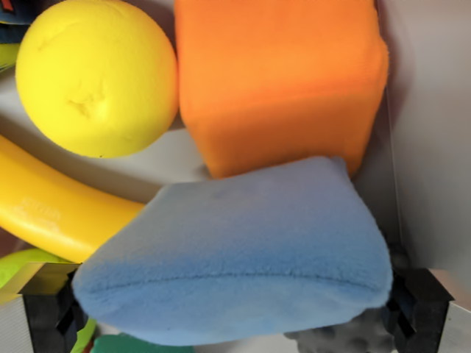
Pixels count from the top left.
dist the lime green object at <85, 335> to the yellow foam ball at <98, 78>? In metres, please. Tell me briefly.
They're about 0.120 m apart.
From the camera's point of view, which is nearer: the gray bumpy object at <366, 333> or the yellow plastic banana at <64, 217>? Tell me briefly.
The closer one is the gray bumpy object.
